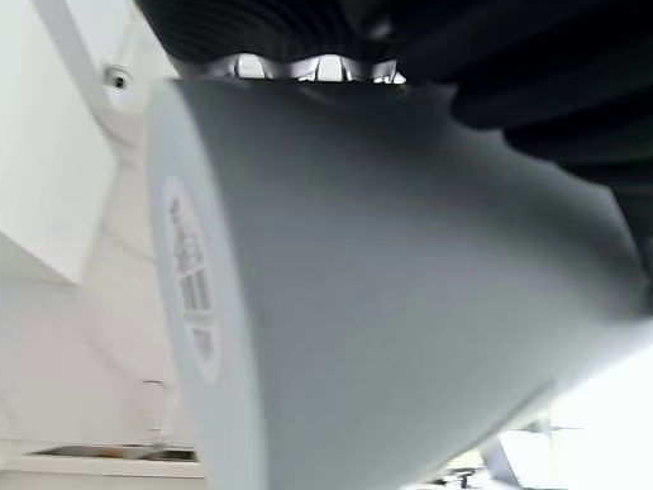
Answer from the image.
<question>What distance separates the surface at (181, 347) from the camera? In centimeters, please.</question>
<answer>10.7 centimeters</answer>
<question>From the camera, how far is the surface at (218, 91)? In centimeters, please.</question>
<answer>7.4 centimeters</answer>
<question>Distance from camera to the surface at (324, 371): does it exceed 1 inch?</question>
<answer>yes</answer>
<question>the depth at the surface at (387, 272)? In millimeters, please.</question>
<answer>71 millimeters</answer>
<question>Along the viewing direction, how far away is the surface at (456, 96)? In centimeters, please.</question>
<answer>6.6 centimeters</answer>
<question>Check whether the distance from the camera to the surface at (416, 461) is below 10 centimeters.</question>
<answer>yes</answer>
